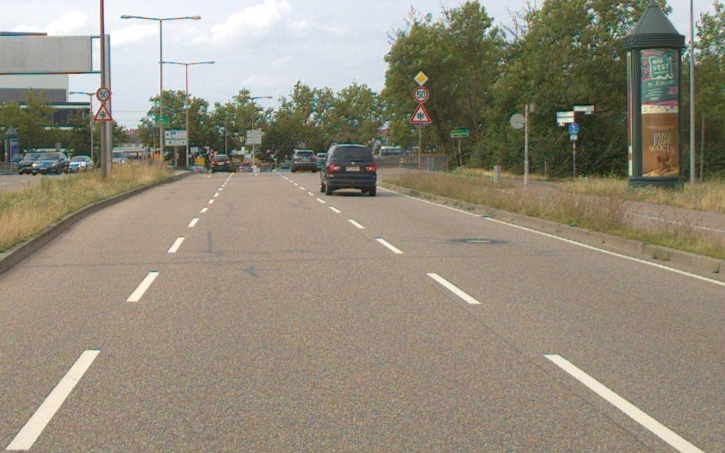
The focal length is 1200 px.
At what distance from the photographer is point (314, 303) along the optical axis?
1212cm

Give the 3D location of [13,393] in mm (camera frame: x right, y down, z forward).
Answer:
(-2186, 1005, 7483)

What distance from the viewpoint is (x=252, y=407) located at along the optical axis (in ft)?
24.0

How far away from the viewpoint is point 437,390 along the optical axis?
25.8 ft

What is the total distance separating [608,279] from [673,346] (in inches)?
201

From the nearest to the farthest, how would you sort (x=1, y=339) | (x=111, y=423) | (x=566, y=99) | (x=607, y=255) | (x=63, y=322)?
1. (x=111, y=423)
2. (x=1, y=339)
3. (x=63, y=322)
4. (x=607, y=255)
5. (x=566, y=99)

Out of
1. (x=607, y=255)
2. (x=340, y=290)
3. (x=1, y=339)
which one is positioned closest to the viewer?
(x=1, y=339)

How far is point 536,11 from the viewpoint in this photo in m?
67.2

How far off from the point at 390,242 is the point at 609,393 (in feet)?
40.9

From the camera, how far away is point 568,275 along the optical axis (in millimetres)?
15311

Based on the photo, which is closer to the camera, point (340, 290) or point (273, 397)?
point (273, 397)

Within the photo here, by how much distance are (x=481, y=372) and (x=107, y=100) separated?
140 feet

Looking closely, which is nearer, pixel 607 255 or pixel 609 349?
pixel 609 349

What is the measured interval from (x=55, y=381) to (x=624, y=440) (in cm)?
363

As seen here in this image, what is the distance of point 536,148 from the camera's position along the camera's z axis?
6614cm

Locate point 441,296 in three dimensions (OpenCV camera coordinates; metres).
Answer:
(0.82, 0.70, 12.77)

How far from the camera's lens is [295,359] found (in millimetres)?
8914

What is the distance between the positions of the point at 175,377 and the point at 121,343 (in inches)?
54.7

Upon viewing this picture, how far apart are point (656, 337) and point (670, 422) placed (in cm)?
331

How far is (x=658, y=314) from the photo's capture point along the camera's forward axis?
11727 millimetres

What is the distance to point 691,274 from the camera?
51.4 ft

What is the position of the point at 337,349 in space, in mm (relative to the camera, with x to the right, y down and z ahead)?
(-198, 907, 9452)

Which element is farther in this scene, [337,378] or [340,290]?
[340,290]
